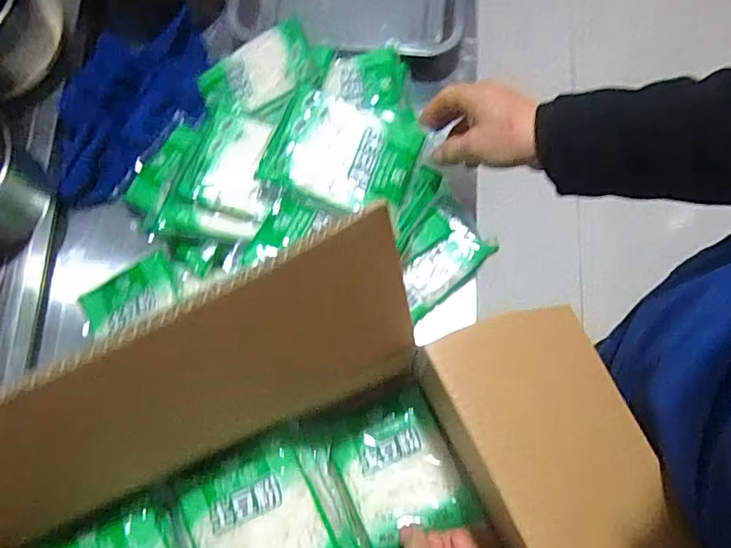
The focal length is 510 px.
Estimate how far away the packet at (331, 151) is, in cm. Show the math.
Endpoints: (272, 135), (412, 179)
Actual size: about 15.5 cm
Size in pixels = sqrt((412 - 272)^2 + (179 - 135)^2) = 147 px
Depth = focal length * actual size / size in pixels = 510 * 15.5 / 147 = 53.8 cm
